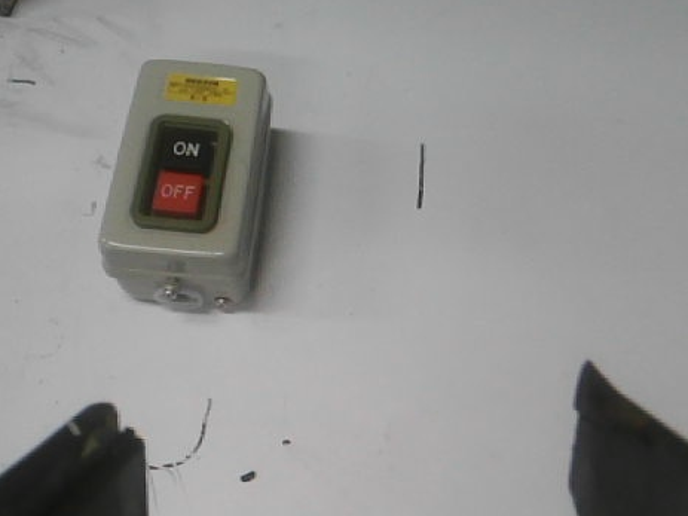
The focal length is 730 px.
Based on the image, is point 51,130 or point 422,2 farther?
point 422,2

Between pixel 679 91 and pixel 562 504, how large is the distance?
0.755 feet

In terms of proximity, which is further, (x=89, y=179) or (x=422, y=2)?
(x=422, y=2)

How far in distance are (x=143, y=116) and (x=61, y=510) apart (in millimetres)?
241

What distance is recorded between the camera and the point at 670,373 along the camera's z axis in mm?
322

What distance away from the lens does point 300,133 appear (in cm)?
37.0

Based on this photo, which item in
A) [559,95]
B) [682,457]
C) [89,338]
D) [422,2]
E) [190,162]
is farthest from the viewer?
[422,2]

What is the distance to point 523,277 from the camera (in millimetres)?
340

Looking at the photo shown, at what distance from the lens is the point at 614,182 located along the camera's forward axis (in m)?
0.37

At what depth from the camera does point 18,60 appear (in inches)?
14.98

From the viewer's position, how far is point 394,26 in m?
0.41

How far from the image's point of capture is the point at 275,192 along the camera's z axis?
0.35 meters

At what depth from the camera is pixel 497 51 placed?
400mm

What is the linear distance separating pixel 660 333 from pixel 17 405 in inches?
10.97

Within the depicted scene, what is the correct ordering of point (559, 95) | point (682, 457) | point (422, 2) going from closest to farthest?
1. point (682, 457)
2. point (559, 95)
3. point (422, 2)

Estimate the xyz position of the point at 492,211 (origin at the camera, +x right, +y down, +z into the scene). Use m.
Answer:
(0.072, -0.022, 0.355)

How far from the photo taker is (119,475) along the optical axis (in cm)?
10.7

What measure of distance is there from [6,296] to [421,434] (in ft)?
0.62

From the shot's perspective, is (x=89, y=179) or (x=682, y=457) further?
(x=89, y=179)

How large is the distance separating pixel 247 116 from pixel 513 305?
5.72 inches

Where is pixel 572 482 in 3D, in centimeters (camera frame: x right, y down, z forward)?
(3.6, 3.5, 11.7)

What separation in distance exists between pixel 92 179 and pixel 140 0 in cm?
11.6

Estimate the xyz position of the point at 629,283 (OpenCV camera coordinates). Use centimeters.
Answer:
(13.2, 1.2, 34.1)
